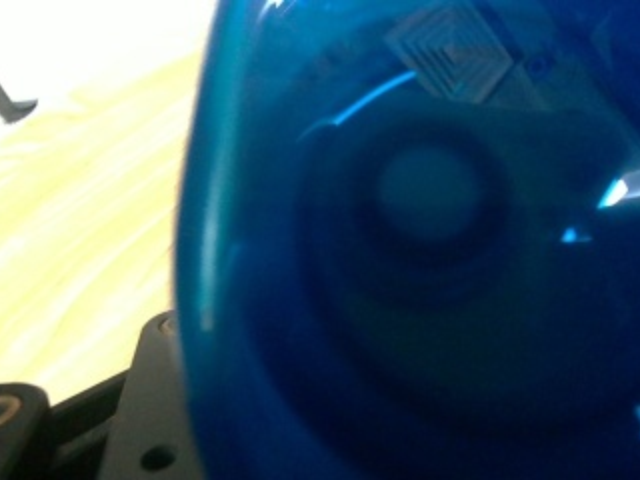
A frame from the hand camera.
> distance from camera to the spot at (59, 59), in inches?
roughly 45.7 in
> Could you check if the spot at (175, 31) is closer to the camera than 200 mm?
no
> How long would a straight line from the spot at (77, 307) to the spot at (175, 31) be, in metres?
roughly 0.192 m
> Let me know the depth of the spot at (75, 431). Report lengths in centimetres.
roughly 6.3 cm
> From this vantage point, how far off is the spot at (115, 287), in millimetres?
roughly 218 mm
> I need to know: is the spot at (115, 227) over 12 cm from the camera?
yes
